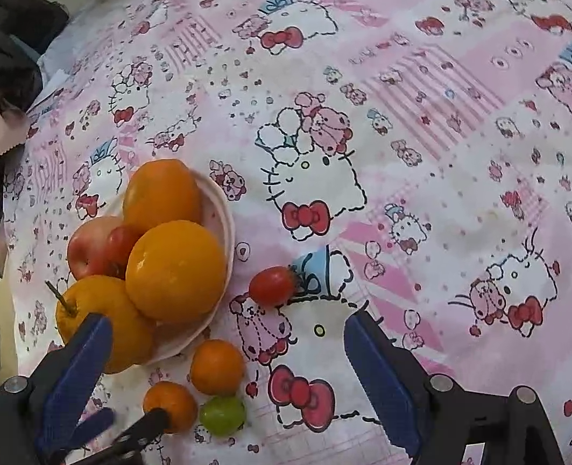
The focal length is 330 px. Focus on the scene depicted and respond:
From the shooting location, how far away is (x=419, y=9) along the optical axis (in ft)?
0.894

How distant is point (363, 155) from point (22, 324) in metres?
0.517

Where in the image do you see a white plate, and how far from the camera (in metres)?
[223, 214], 0.286 metres

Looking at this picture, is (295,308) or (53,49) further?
(53,49)

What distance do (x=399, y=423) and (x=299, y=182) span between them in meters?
0.232

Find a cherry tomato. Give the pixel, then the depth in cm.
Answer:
[272,285], 24.0 cm

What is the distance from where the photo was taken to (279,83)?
0.324 m

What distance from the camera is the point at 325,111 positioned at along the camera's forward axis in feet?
0.945

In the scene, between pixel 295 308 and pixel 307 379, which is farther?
pixel 295 308

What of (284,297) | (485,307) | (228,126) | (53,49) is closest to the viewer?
(485,307)

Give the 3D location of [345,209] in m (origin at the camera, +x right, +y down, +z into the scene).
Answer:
(0.047, -0.018, 0.257)

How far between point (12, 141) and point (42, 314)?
383 millimetres

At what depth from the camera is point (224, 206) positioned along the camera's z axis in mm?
282

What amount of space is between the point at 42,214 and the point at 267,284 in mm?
429

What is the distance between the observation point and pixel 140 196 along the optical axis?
0.264 m

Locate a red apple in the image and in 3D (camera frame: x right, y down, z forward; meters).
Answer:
[88, 249], at (-0.178, 0.016, 0.264)

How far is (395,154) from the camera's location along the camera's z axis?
247 millimetres

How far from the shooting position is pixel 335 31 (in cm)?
30.8

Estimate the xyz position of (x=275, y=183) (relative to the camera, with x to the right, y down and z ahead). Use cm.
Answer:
(-0.9, -4.3, 29.5)

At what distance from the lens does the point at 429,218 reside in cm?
22.1
